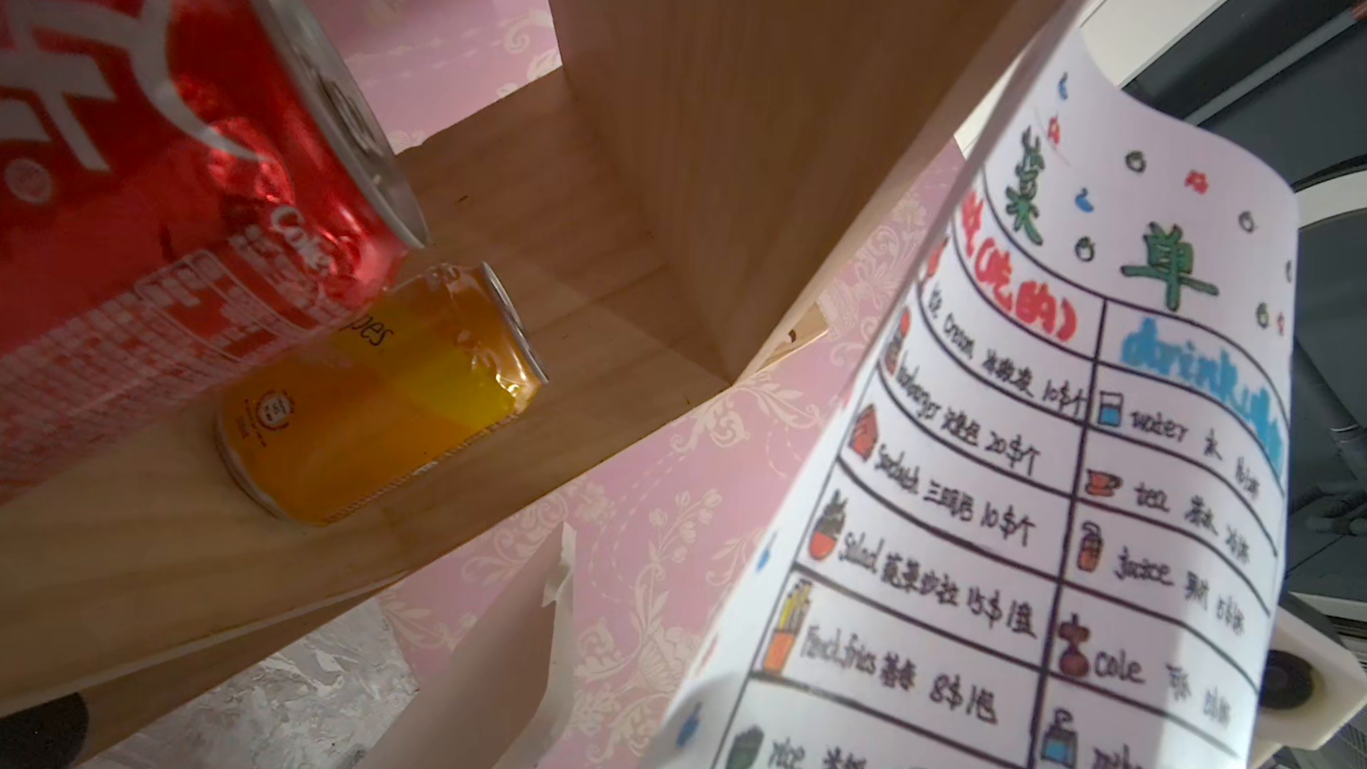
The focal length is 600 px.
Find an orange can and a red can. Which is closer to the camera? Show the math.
Orange can: pixel (428, 372), depth ≈ 22.2 cm
Red can: pixel (119, 200), depth ≈ 9.0 cm
Depths: 9.0 < 22.2
Answer: red can
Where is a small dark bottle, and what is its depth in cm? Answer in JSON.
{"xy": [12, 745], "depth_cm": 22.0}
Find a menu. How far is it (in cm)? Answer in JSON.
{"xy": [1000, 607], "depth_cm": 13.9}
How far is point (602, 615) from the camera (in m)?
0.792
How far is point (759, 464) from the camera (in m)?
0.814
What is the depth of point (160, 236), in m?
0.094
